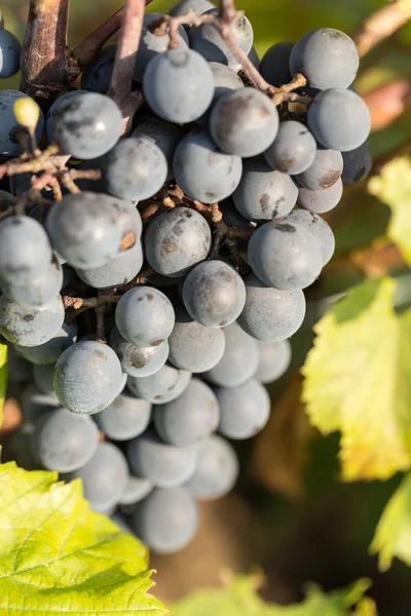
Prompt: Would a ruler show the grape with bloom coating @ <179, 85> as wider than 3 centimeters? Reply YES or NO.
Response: NO

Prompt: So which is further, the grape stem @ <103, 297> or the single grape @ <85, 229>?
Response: The grape stem

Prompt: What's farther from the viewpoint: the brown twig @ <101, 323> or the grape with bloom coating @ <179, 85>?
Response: The brown twig

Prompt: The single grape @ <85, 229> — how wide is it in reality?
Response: Approx. 1.3 centimeters

